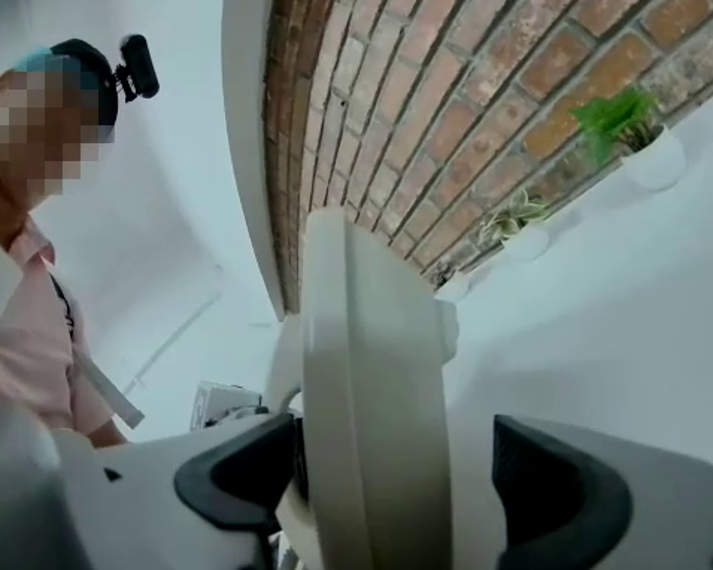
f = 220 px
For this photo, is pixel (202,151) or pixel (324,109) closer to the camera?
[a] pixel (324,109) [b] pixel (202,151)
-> [a]
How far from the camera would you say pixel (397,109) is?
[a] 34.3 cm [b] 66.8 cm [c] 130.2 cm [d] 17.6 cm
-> [a]
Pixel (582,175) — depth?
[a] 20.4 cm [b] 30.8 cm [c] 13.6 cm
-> [a]
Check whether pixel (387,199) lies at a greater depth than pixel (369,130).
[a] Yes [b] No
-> [a]
